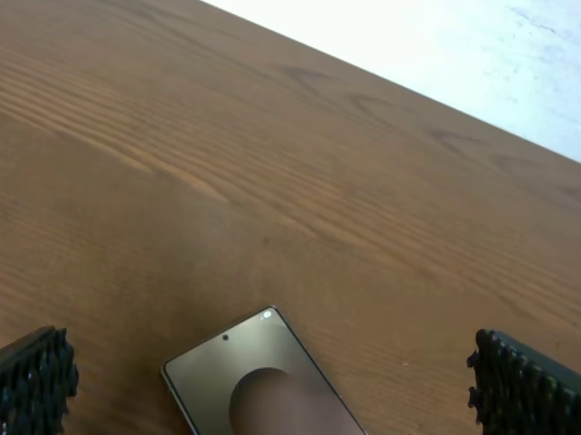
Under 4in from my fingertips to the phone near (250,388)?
No.
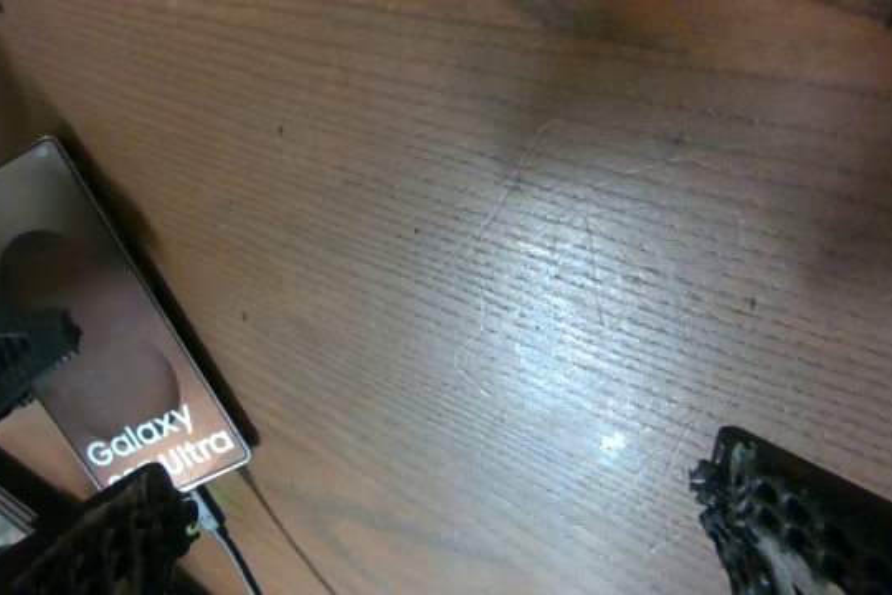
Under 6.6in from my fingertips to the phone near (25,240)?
No.
